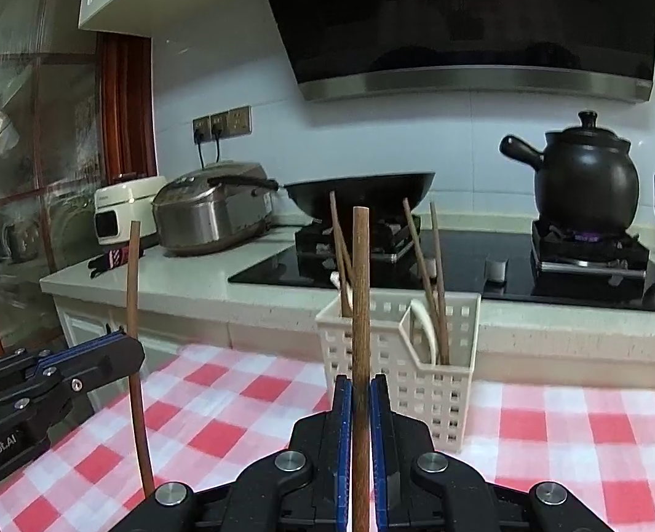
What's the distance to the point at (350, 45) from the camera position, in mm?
816 millimetres
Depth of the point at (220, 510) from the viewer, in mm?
63 millimetres
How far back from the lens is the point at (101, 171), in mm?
1301 millimetres
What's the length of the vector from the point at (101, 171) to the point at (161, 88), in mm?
403 millimetres
